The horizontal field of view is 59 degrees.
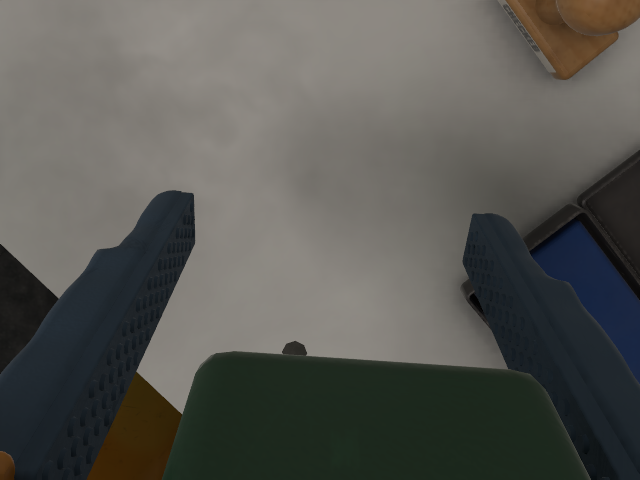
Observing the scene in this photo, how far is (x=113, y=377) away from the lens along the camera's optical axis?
102 millimetres

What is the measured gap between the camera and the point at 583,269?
0.283 metres

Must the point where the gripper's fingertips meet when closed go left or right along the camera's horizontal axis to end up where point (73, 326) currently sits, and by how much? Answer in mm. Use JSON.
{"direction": "left", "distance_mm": 48}

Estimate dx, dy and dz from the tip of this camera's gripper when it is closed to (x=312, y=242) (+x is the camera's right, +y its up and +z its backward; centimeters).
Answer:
(-0.7, -0.5, -12.5)

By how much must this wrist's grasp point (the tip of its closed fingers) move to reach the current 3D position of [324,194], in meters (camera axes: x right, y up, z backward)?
(-0.001, 0.020, -0.118)

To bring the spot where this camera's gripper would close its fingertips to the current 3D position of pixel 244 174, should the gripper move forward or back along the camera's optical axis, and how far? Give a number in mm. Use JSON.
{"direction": "forward", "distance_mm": 115}

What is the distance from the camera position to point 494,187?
0.936 feet

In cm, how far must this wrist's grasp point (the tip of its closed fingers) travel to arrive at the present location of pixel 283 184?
12.1

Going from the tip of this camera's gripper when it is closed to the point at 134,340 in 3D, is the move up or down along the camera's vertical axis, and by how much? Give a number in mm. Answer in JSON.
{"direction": "down", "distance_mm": 24}

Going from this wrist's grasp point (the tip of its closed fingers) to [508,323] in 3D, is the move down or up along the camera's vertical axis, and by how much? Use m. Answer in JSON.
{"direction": "down", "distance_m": 0.023}

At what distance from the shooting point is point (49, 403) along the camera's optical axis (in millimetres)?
86

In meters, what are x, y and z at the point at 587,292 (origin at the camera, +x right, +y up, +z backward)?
(0.136, -0.027, -0.286)

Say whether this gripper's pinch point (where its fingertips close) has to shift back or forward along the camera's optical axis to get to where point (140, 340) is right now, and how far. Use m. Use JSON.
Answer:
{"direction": "back", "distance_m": 0.050}

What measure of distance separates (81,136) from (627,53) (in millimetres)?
266

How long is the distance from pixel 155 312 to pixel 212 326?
0.184 m

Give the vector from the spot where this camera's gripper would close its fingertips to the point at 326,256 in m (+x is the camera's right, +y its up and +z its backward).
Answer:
(0.000, -0.012, -0.128)

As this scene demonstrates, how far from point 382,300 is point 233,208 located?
9.3cm

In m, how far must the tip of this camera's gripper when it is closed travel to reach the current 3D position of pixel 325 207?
0.121

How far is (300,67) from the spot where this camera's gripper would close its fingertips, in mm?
128

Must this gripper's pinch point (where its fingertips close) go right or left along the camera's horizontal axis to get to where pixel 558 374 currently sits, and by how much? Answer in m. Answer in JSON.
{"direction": "right", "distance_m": 0.040}
